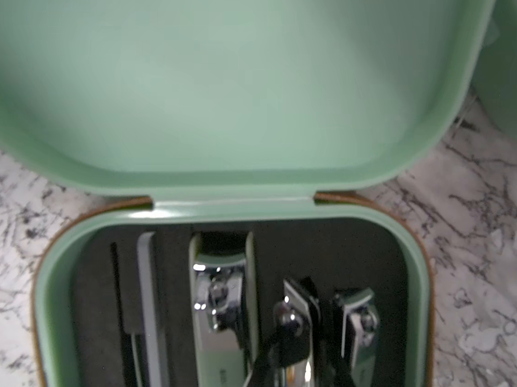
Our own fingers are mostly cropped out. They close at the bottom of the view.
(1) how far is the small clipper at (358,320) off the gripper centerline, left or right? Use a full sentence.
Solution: The left-right offset of the small clipper at (358,320) with respect to the end effector is 1.6 cm right.
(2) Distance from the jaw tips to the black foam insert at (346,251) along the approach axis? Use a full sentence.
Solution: The axial distance from the jaws to the black foam insert at (346,251) is 1.2 cm.
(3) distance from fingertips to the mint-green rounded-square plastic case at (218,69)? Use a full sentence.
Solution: Measured from the fingertips, the mint-green rounded-square plastic case at (218,69) is 8.2 cm away.
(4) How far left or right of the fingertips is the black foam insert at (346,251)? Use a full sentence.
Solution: Compared with the fingertips, the black foam insert at (346,251) sits off to the side by 1.3 cm right.
